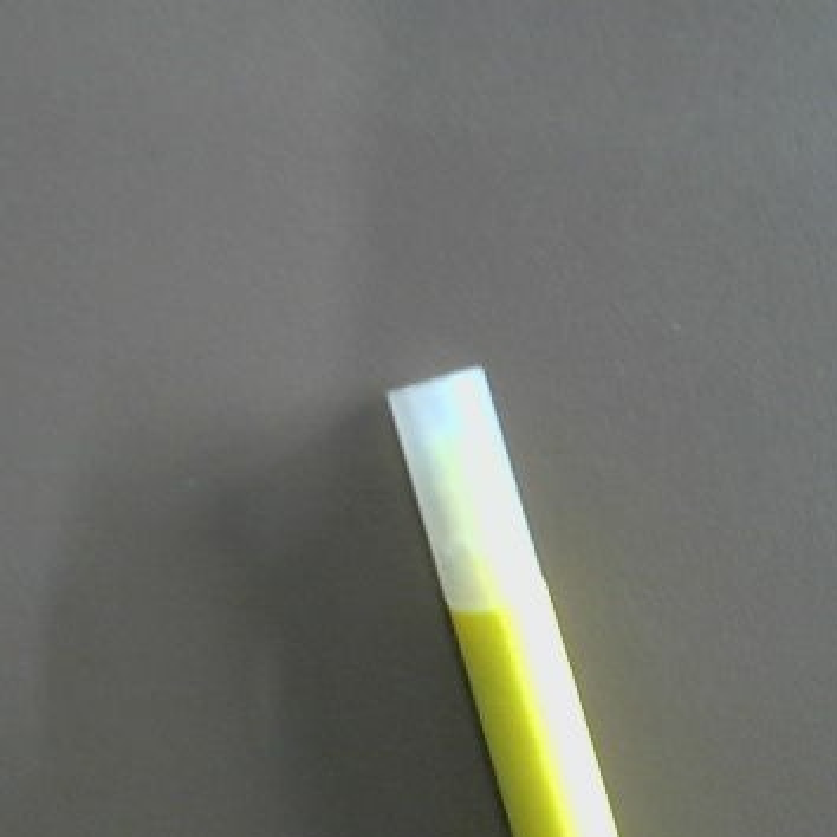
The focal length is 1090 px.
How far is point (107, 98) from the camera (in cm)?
17.6
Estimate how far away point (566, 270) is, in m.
0.177
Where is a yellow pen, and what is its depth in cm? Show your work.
Position in the image: (523, 710)
Endpoints: (465, 682), (565, 654)
Size in the image = √((565 - 465)² + (682 - 654)²) = 104 px
Real size ≈ 1.6 cm
Distance = focal length × real size / size in the image = 1090 × 1.6 / 104 = 16.8 cm
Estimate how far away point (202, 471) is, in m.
0.176
